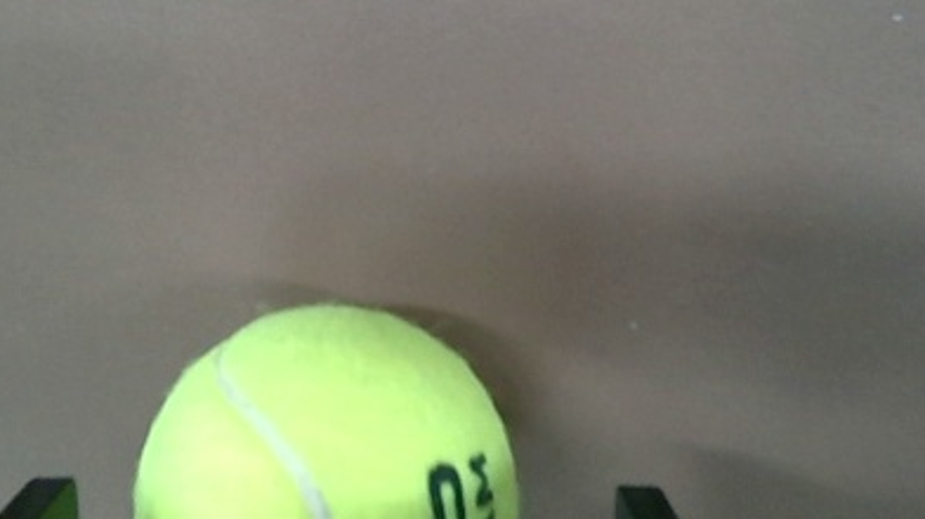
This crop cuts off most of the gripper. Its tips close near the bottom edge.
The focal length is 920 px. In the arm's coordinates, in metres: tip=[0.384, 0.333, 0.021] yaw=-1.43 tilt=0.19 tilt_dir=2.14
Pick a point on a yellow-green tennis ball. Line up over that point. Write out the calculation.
Yellow-green tennis ball: at (326, 489)
Spot straight below the gripper: (354, 506)
Error right in the picture ≈ 0.003 m
Error up in the picture ≈ 0.021 m
Picture right, in the arm's axes = (cos(yaw), sin(yaw)) = (cos(-1.43), sin(-1.43)) = (0.140, -0.990)
Picture up, in the arm's axes = (-sin(yaw), cos(yaw)) = (0.990, 0.140)
Move = error right × picture right + error up × picture up = 0.003 × (0.140, -0.990) + 0.021 × (0.990, 0.140) = (0.021, 0.000) m
New position = tip + move = (0.384, 0.333) + (0.021, 0.000) = (0.405, 0.333) m
Length of the move = √(0.021² + 0.000²) = 0.021 m
Already lined up (within 0.02 m)? 0.021 ≥ 0.02, so no
